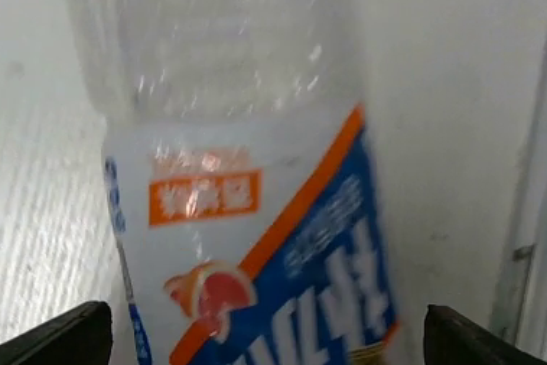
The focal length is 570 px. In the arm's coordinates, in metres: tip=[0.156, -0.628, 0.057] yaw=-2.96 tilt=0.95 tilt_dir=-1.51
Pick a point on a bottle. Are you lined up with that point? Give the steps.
Bottle: at (211, 9)
Spot straight below the gripper: (264, 317)
Offset right in the picture ≈ -0.015 m
Offset up in the picture ≈ 0.092 m
Picture right, in the arm's axes = (cos(yaw), sin(yaw)) = (cos(-2.96), sin(-2.96)) = (-0.984, -0.181)
Picture up, in the arm's axes = (-sin(yaw), cos(yaw)) = (0.181, -0.984)
Move = offset right × picture right + offset up × picture up = -0.015 × (-0.984, -0.181) + 0.092 × (0.181, -0.984) = (0.031, -0.088) m
Goal = tip + move = (0.156, -0.628) + (0.031, -0.088) = (0.187, -0.716) m
Distance to move = √(0.031² + (-0.088)²) = 0.093 m
Lined up (within 0.02 m)? 0.093 ≥ 0.02, so no
